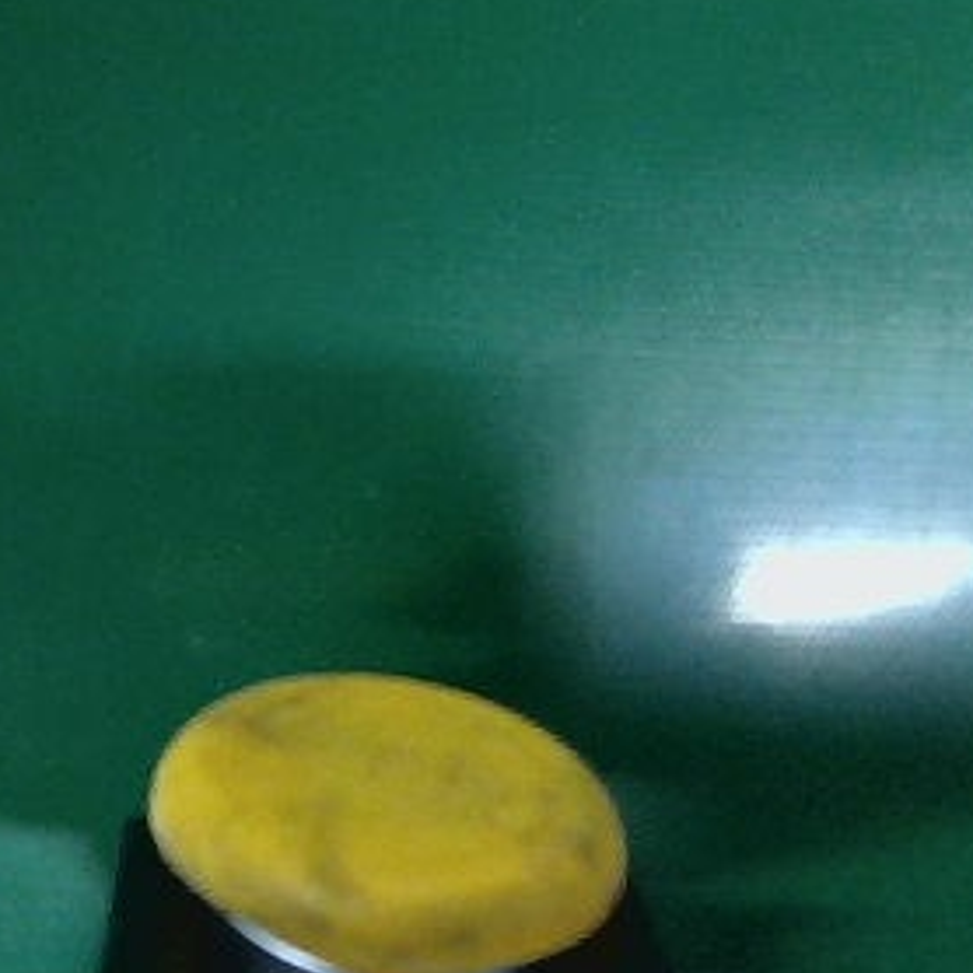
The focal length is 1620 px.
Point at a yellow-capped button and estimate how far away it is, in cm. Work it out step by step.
Position in the image: (407, 834)
Edge pixels: (185, 725), (595, 923)
Span in pixels = √((595 - 185)² + (923 - 725)²) = 455 px
True span ≈ 3.9 cm
Depth = focal length · true span / span in pixels = 1620 · 3.9 / 455 = 13.9 cm
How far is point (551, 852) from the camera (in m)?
0.133
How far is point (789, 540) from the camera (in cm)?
15.9
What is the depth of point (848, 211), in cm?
15.5
